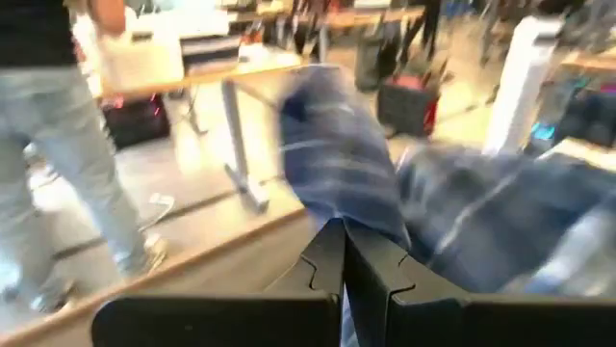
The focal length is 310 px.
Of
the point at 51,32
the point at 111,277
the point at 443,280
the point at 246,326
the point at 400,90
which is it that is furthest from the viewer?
the point at 400,90

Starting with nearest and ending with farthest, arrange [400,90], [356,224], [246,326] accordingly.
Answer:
[246,326], [356,224], [400,90]

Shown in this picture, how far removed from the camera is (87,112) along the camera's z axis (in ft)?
3.436

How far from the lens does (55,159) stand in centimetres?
105.3

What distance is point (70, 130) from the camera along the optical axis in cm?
102.1

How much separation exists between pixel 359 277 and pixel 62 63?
121.6 centimetres

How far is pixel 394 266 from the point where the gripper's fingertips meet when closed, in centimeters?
4.2

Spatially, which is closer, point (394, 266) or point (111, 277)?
point (394, 266)

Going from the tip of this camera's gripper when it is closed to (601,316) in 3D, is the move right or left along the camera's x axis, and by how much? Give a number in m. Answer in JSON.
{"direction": "right", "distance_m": 0.023}

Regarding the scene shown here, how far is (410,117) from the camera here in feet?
8.835

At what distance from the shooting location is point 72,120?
1.015 metres

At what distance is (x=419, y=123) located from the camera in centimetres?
264.6

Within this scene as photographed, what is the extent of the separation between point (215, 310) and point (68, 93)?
1238 mm

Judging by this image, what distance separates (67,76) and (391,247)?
122.1 cm

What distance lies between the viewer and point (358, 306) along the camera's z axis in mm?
81

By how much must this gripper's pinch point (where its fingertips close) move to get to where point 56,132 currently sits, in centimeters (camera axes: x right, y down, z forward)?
(-83.5, -16.4, 89.1)

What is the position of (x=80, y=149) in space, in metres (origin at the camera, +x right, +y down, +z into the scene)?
(-0.796, -0.095, 1.068)

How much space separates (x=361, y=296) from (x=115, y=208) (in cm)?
142.8

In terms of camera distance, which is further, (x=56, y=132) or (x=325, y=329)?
(x=56, y=132)

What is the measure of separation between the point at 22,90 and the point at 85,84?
16.5cm

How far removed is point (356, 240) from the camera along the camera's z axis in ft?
0.276

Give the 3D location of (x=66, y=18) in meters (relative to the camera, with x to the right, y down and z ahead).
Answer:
(-0.735, -0.477, 0.930)

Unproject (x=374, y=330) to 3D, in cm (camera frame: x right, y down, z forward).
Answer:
(1.4, 3.4, 6.9)

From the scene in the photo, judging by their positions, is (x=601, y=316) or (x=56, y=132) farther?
(x=56, y=132)

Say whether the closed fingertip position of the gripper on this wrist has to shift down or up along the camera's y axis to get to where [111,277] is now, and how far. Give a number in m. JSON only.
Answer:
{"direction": "down", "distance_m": 0.474}

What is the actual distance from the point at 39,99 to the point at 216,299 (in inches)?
48.43

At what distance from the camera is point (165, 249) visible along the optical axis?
1662 mm
